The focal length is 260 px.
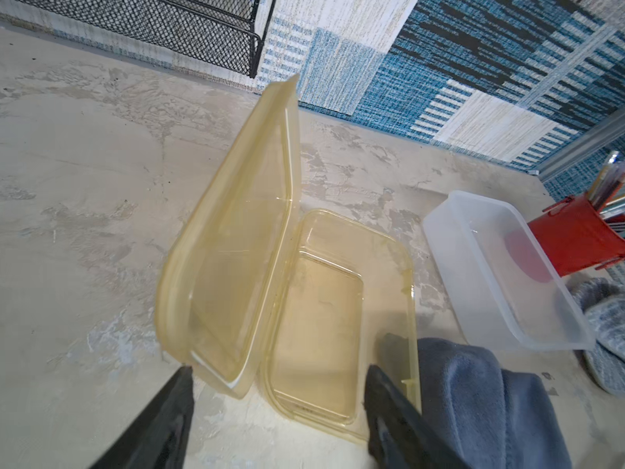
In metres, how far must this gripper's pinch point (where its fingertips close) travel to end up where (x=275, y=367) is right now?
0.151

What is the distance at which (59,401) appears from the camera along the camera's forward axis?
0.526 ft

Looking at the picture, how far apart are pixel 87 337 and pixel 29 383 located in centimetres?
3.8

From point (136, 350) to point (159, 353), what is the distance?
0.056 ft

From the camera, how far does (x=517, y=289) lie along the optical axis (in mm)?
434

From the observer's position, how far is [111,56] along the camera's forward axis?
0.327 m

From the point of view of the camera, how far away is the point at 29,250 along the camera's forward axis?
0.619ft

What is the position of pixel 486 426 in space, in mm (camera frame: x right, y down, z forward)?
(125, 131, 212)

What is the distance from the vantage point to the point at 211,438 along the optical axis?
19.0 cm

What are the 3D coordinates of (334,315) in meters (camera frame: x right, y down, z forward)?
(0.021, 0.080, 0.283)

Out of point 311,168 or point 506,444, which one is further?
point 311,168

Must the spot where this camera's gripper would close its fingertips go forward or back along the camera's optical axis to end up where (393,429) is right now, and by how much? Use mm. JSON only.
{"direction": "back", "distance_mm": 19}

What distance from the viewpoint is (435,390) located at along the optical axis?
0.231 meters

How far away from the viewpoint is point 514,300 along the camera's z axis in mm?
428

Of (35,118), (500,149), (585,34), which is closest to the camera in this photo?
(35,118)

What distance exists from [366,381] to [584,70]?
0.727 meters

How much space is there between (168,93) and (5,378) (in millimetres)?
332

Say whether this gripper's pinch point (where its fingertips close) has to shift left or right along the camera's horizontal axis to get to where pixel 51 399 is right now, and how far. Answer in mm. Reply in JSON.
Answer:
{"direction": "left", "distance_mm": 164}

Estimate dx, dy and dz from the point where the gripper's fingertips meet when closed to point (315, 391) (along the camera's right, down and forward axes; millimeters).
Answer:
(12, 82, 142)

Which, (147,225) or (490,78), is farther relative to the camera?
(490,78)

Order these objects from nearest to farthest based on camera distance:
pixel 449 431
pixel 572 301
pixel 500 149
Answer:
1. pixel 449 431
2. pixel 572 301
3. pixel 500 149

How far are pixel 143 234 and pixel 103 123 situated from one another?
0.489ft

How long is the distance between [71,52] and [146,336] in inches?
14.49

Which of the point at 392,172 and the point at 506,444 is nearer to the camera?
the point at 506,444

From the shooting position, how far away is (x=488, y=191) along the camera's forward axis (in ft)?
1.896

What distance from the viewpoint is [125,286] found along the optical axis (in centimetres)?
20.9

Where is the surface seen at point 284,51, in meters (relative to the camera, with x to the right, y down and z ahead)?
(-0.047, -0.272, 0.406)
